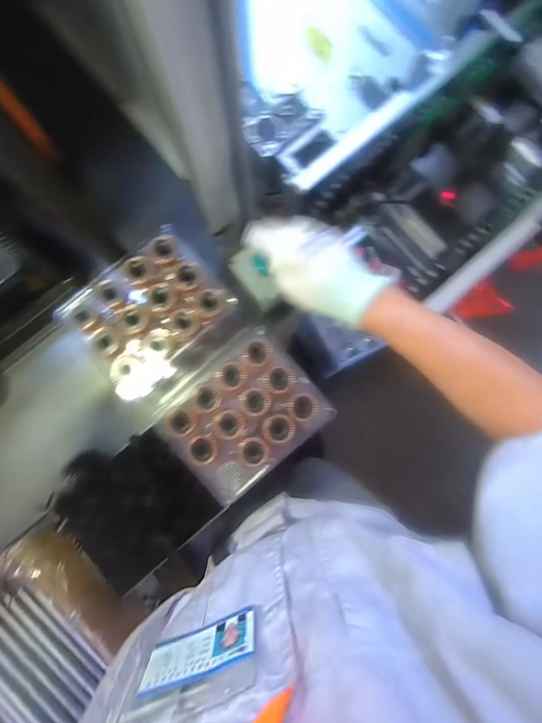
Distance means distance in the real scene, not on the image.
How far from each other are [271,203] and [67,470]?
0.55 metres

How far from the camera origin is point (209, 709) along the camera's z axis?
9.40 inches

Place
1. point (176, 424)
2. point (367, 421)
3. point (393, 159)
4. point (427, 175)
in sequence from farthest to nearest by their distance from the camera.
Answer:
1. point (367, 421)
2. point (427, 175)
3. point (393, 159)
4. point (176, 424)

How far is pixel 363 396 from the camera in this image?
1.05 meters

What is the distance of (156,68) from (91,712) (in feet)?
1.68

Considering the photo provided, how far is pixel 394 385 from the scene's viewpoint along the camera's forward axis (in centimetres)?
97.5

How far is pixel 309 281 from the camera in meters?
0.38

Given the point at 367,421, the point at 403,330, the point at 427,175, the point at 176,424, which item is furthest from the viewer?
the point at 367,421

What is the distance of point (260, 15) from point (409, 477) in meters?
1.30

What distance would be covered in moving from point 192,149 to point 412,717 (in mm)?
432

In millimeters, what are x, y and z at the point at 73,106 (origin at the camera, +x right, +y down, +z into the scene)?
(-399, -515, 754)

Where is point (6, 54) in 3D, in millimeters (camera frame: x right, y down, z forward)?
(-440, -511, 623)

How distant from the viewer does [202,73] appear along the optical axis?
0.28m

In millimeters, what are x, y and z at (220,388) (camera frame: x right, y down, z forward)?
(-68, 36, 500)

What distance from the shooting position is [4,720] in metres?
0.53

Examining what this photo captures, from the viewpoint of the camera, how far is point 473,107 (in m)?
0.63

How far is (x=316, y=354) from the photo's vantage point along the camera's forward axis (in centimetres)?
107.2

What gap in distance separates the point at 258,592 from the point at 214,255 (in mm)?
486

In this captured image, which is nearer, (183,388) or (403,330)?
(403,330)

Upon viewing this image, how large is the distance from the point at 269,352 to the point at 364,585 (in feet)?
0.95

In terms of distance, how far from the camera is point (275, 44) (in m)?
1.06

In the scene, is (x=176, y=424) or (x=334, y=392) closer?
(x=176, y=424)

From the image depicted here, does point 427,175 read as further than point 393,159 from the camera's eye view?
Yes
